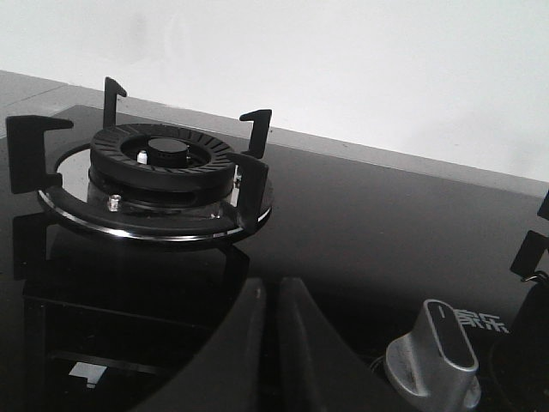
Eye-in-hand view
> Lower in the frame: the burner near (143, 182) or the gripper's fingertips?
In the frame, the gripper's fingertips appear lower than the burner near (143, 182).
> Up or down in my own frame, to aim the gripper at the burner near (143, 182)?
Move the gripper down.
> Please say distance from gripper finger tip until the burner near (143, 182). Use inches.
The gap is 7.4 inches.
